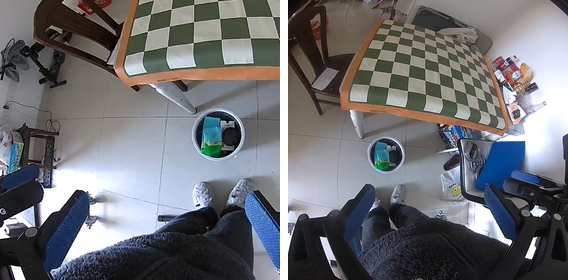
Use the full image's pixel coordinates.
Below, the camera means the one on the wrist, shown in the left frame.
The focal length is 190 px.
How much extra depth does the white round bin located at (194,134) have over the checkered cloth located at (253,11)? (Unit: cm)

about 52.4 centimeters

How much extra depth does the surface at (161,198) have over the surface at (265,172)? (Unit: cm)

about 32.7 centimeters

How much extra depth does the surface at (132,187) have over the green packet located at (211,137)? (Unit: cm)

about 51.7 centimeters

